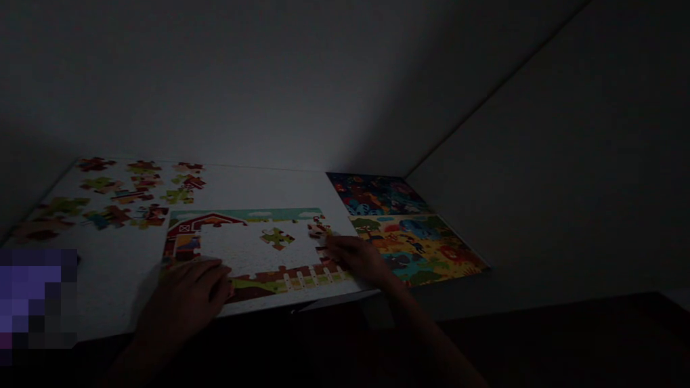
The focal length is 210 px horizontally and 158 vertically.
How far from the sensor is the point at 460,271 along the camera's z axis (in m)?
0.515

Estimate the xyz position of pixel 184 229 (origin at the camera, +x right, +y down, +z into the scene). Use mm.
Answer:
(-287, 83, 330)

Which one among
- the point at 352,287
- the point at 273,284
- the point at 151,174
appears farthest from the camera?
the point at 151,174

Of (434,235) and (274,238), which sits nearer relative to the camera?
(274,238)

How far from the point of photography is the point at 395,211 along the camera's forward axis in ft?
2.090

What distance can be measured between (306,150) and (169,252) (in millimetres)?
490

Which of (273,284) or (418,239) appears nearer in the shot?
(273,284)

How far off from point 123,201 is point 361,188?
57.4 cm

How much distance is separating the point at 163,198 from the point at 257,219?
19.5 centimetres

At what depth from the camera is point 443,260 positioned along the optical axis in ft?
1.717

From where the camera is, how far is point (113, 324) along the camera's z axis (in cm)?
19.2

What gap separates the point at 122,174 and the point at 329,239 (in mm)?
475

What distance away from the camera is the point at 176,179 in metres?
0.427

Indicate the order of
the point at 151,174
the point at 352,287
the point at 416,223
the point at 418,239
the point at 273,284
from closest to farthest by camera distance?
the point at 273,284
the point at 352,287
the point at 151,174
the point at 418,239
the point at 416,223

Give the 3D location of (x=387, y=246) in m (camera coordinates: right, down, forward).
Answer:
(0.095, 0.160, 0.493)

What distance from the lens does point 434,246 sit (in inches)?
22.05

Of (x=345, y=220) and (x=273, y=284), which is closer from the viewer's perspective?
(x=273, y=284)

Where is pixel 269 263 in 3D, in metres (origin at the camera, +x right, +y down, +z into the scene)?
(-0.131, 0.162, 0.339)

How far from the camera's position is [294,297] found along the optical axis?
0.307 metres

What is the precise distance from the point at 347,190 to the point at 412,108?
0.332 m

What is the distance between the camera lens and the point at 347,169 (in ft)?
2.293

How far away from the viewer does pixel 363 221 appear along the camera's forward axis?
541 millimetres

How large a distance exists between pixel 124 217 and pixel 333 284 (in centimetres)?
39.8
